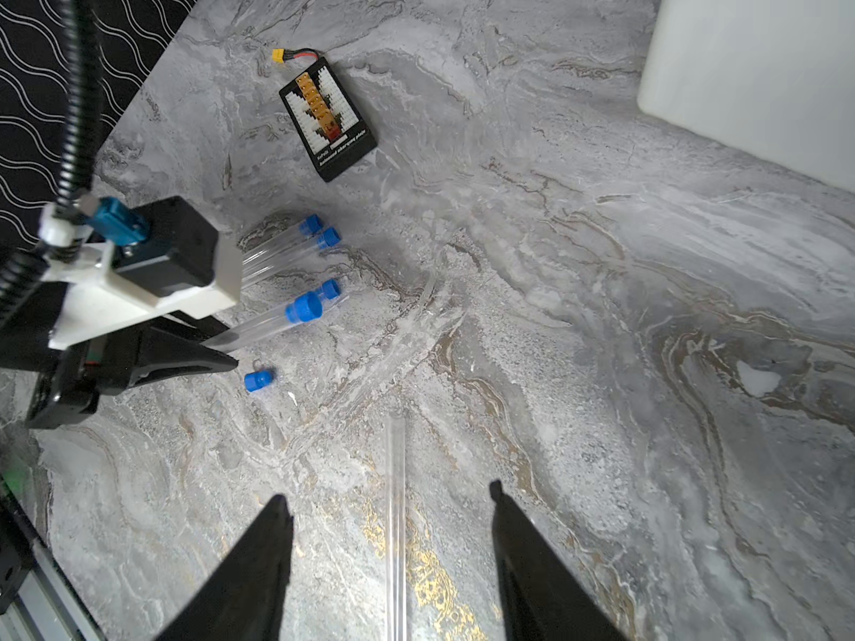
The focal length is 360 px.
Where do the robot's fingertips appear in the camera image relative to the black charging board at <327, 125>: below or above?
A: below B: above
A
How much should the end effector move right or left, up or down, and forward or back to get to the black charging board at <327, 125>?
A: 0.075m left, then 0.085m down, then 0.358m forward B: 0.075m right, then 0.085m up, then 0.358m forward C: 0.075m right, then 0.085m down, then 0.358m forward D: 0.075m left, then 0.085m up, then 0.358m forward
D
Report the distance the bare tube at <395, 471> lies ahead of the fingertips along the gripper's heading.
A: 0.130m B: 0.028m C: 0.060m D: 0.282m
A
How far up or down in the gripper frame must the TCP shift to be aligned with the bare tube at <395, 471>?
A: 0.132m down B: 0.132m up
A
